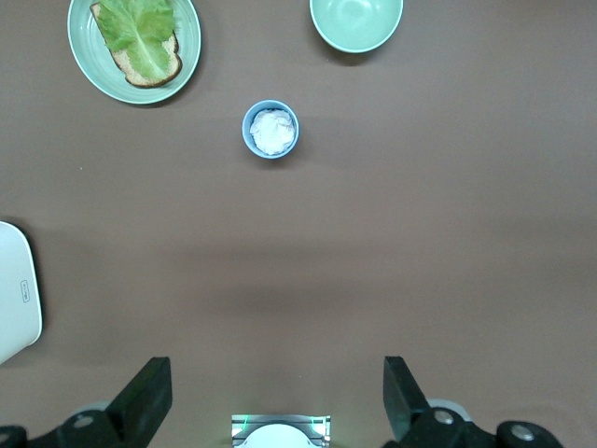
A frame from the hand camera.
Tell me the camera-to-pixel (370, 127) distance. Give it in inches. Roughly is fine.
24
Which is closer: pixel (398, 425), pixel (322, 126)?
pixel (398, 425)
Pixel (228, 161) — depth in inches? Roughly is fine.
24
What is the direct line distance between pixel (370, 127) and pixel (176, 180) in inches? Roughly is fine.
13
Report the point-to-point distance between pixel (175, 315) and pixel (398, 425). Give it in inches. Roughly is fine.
24
